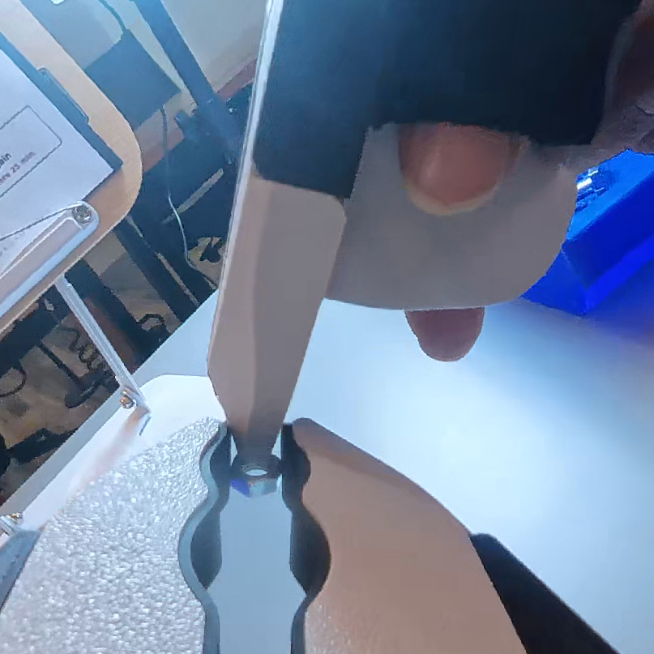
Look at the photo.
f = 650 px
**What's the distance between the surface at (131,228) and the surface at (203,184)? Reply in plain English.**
The real-world distance between the surface at (131,228) and the surface at (203,184) is approximately 43.9 cm.

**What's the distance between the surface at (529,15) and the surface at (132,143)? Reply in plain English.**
The real-world distance between the surface at (529,15) and the surface at (132,143) is approximately 39.3 cm.

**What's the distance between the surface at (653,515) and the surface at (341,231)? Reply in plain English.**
The real-world distance between the surface at (653,515) and the surface at (341,231) is approximately 18.9 cm.

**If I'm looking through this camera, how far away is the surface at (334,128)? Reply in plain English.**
The surface at (334,128) sits 10.0 cm from the camera.

